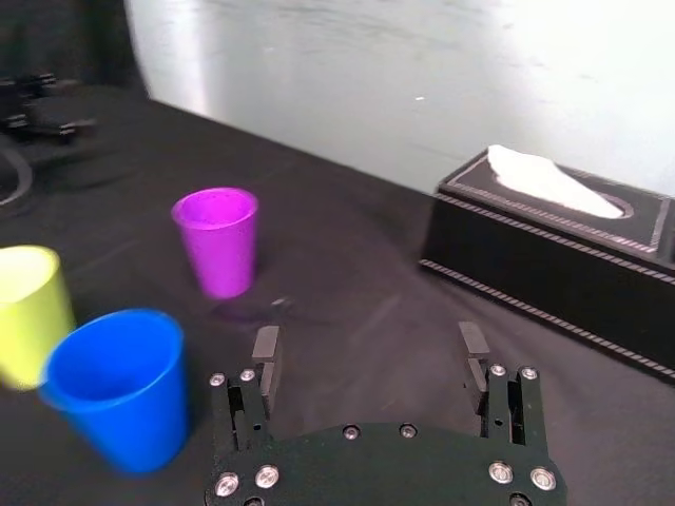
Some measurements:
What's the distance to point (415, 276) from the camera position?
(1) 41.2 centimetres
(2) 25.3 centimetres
1
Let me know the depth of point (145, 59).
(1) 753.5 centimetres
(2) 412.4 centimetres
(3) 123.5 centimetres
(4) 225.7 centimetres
3
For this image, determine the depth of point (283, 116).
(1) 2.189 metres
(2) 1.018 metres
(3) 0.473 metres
2
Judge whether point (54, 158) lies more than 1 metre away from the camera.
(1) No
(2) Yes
1
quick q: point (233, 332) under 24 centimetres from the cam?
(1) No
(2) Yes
1
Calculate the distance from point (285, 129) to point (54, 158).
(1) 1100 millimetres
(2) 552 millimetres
2
